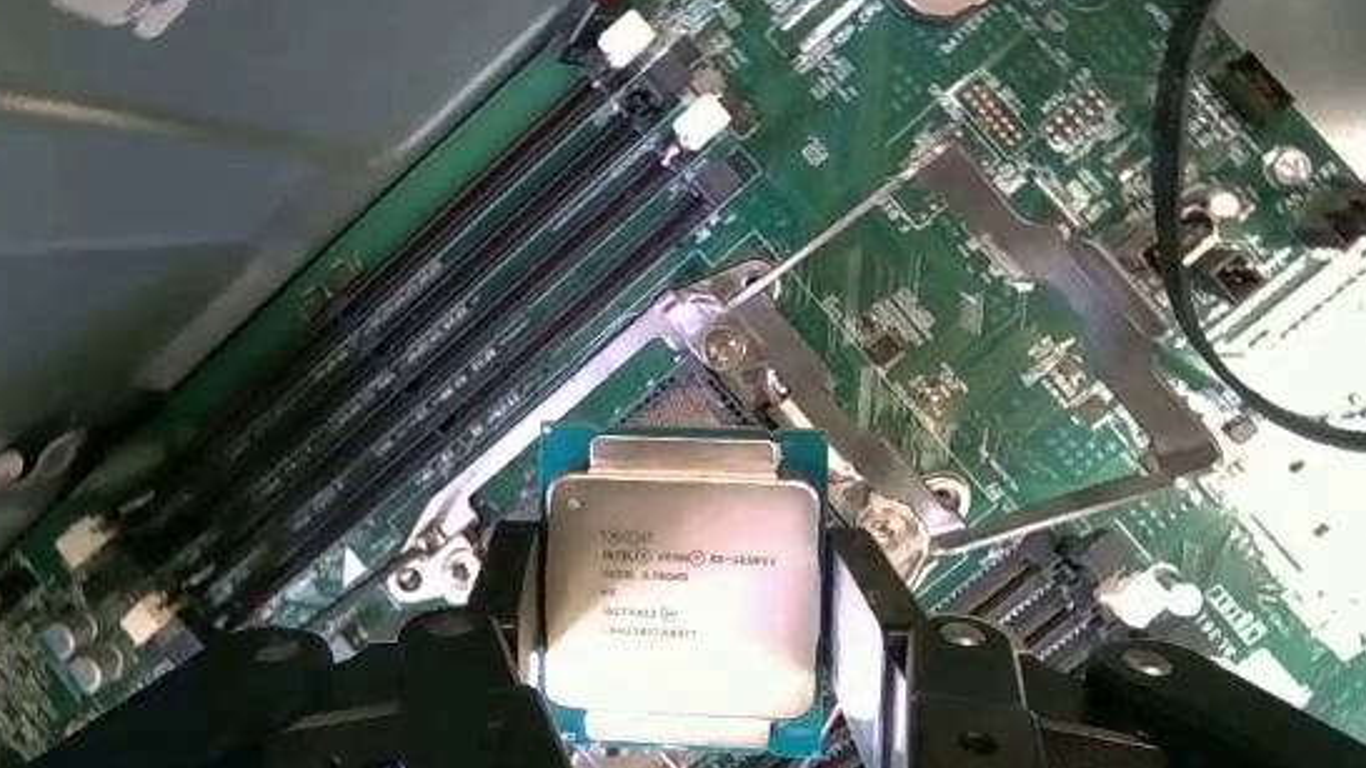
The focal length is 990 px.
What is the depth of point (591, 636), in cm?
13.7
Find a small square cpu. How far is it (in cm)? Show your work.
Position in the image: (684, 546)
Edge pixels: (680, 743), (684, 430)
Apparent span = √((684 - 680)² + (743 - 430)²) = 313 px
Real span ≈ 4.3 cm
Distance = focal length × real span / apparent span = 990 × 4.3 / 313 = 13.6 cm
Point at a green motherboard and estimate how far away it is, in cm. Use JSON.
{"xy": [876, 113], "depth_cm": 19.2}
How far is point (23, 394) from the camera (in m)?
0.166
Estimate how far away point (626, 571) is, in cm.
13.8
